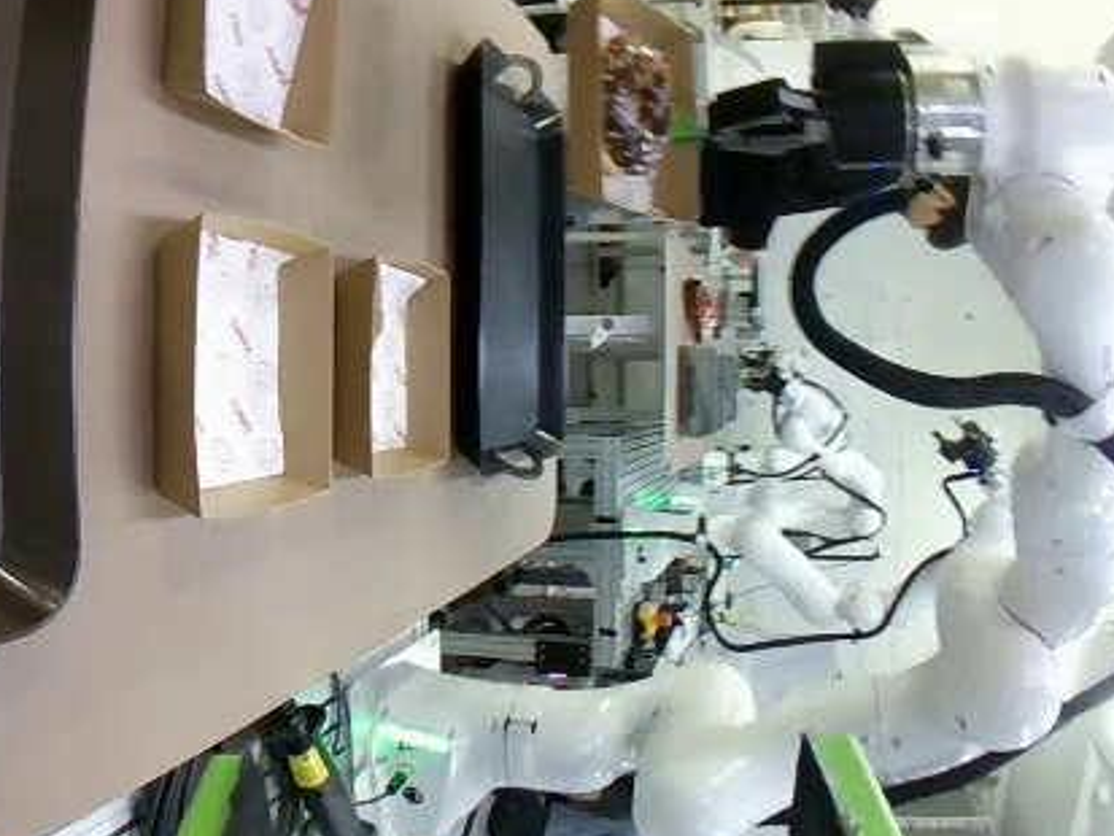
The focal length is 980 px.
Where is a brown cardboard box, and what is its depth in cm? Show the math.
Position in the image: (303, 281)
Endpoints: (245, 219), (245, 513)
Apparent size = 513 - 219 = 294 px
True size: about 15.7 cm
Distance = focal length * true size / apparent size = 980 * 15.7 / 294 = 52.3 cm
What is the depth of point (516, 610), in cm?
275.5
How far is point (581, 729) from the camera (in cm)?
99.2
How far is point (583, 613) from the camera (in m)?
2.71
